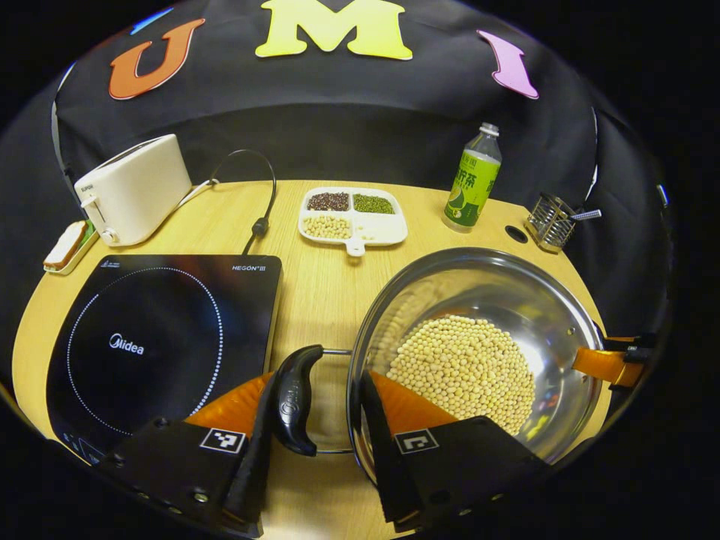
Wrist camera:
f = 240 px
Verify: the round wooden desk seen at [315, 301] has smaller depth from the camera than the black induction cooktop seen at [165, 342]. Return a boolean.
false

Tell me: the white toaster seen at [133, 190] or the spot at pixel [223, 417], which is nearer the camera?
the spot at pixel [223, 417]

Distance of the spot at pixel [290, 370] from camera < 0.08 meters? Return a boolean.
false

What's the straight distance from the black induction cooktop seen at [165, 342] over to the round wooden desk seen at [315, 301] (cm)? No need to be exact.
about 16 centimeters

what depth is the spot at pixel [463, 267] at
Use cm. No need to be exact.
about 20 centimeters

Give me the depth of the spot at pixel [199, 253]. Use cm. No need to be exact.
about 28 centimeters

